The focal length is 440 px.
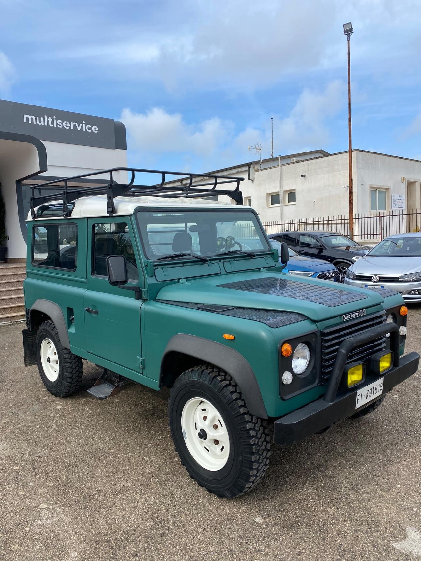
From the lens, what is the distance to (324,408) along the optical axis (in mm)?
2633

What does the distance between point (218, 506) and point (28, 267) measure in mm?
3665

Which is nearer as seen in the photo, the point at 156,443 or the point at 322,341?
the point at 322,341

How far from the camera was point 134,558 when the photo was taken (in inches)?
96.4

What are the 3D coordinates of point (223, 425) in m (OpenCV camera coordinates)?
(0.09, 0.93, 2.83)

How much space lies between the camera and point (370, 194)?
22.9 meters

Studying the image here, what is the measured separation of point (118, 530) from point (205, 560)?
0.61m

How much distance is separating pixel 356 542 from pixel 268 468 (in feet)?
2.92

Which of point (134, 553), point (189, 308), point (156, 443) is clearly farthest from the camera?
point (156, 443)

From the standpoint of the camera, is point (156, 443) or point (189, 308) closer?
point (189, 308)

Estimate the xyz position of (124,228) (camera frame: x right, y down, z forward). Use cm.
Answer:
(-71, -43, 361)

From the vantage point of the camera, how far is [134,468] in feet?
11.0

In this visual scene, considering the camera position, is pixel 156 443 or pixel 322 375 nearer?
pixel 322 375

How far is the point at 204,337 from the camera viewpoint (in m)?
2.88

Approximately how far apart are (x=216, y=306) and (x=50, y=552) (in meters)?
1.77

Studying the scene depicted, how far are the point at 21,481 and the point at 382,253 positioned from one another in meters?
8.41

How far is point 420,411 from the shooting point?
4.20m

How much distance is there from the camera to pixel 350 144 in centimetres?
1944

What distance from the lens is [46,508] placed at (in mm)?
2939

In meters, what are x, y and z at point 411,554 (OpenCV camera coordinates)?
(1.09, 1.49, 2.39)

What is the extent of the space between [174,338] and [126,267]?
801mm

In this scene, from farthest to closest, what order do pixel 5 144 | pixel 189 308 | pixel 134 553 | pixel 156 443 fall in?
pixel 5 144
pixel 156 443
pixel 189 308
pixel 134 553

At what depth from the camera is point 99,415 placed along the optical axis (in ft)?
14.4
